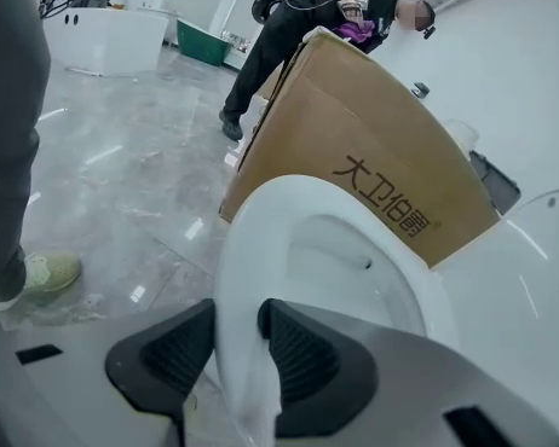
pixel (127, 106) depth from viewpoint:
71.0 centimetres.
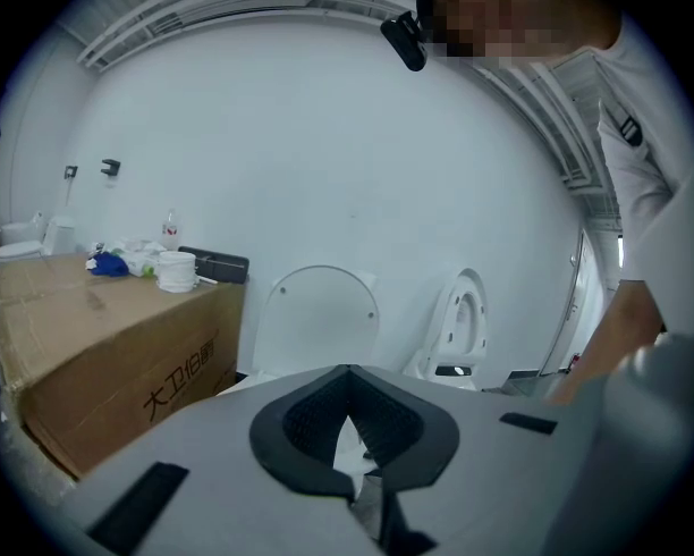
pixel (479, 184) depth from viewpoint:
80.5 centimetres.
